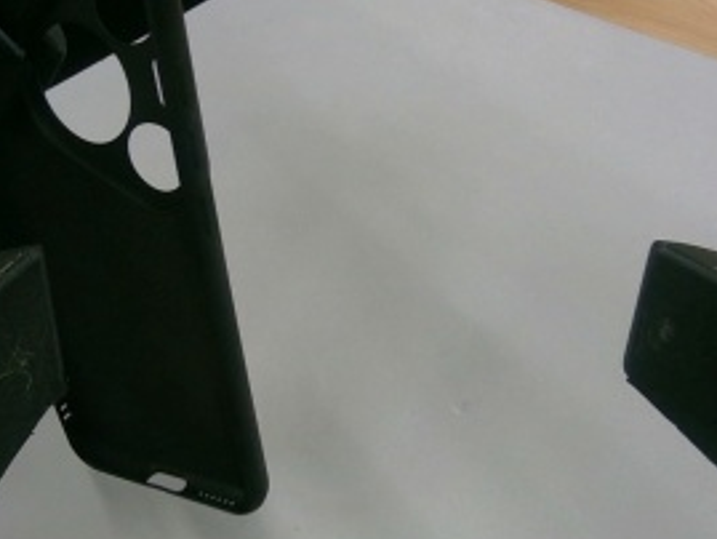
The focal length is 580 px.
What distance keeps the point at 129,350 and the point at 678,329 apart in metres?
0.138

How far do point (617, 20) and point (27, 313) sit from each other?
44.2 cm

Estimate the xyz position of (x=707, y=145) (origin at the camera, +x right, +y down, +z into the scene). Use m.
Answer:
(0.173, -0.062, 0.307)

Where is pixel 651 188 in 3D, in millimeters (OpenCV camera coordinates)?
(141, -39, 295)

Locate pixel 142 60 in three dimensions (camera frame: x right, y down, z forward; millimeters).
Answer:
(-46, -45, 120)

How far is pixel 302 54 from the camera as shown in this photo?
1.359 feet

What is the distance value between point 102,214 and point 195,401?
59 mm

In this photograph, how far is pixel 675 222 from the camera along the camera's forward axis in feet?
0.921

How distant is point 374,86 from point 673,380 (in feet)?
1.056

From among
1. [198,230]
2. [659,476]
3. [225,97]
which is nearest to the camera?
[198,230]

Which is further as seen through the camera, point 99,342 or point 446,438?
point 446,438

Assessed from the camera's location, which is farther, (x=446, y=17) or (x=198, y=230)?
(x=446, y=17)

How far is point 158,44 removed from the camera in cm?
11.5

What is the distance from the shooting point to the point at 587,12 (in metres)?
0.425

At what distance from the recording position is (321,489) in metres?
0.226

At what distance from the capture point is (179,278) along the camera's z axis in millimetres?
144

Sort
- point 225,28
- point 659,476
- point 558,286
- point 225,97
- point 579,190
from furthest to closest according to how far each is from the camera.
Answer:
point 225,28, point 225,97, point 579,190, point 558,286, point 659,476

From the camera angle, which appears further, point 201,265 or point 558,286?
point 558,286

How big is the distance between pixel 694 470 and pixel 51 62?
0.793 ft

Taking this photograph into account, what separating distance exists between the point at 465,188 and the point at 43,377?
0.263 m

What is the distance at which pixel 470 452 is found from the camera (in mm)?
229

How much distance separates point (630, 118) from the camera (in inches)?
12.85

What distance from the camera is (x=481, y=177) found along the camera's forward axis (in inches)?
12.44
